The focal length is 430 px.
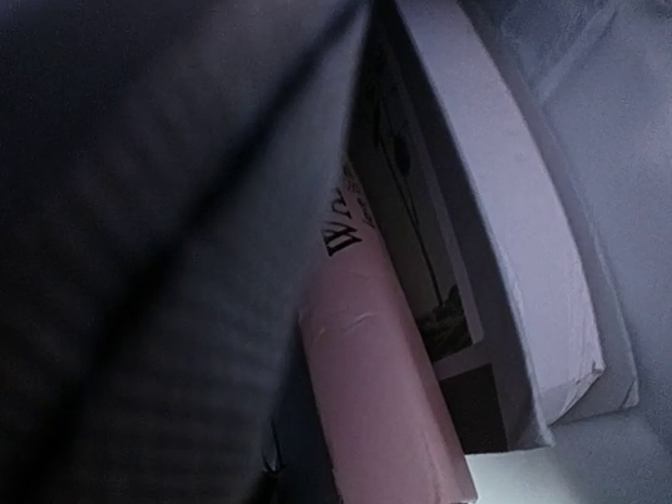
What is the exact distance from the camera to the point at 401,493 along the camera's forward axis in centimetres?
6.5

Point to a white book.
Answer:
[492, 257]

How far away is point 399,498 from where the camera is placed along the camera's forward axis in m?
0.065

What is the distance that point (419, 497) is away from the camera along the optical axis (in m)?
0.064

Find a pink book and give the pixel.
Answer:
(379, 408)

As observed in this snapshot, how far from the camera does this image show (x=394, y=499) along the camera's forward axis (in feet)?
0.212
